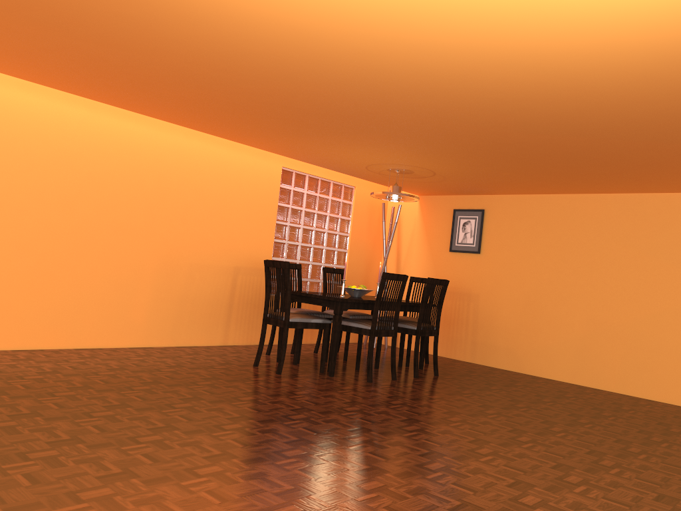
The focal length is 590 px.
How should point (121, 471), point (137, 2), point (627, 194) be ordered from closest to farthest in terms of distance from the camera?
point (121, 471), point (137, 2), point (627, 194)

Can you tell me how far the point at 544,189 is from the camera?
211 inches

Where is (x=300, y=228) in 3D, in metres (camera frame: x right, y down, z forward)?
(-0.40, -0.27, 5.91)

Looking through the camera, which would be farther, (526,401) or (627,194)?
(627,194)

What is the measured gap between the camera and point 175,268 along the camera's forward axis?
4.89 metres

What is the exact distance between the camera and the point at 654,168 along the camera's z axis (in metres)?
4.09

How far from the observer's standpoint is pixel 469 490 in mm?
2218

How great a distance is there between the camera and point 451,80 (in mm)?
2773

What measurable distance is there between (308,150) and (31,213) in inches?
81.4

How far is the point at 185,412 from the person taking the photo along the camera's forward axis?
289cm

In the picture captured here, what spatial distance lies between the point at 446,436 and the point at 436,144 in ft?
6.57

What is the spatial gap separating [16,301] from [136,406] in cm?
168

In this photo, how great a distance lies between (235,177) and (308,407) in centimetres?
264

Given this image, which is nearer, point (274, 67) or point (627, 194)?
point (274, 67)

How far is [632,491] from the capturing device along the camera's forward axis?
242 cm

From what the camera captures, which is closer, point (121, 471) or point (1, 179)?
point (121, 471)

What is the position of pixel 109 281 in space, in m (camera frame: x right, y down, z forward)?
(-1.75, 0.19, 4.47)

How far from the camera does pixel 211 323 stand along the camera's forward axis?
5180 millimetres

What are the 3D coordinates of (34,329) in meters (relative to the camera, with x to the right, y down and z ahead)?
(-2.13, 0.51, 4.10)

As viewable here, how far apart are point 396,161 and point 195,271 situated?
6.31ft

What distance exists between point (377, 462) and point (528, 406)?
194cm

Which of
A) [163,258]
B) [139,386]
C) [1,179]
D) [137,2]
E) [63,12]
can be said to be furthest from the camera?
[163,258]

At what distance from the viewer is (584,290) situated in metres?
5.28
